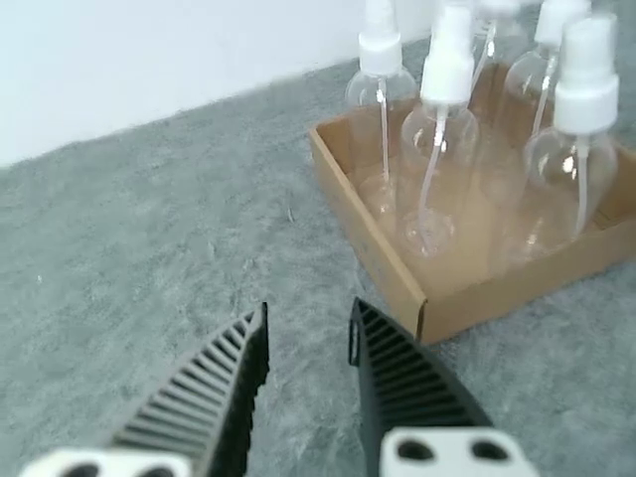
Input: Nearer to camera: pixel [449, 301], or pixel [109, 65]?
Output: Pixel [449, 301]
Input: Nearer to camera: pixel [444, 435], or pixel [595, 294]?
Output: Pixel [444, 435]
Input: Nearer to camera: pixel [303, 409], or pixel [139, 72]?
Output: Pixel [303, 409]
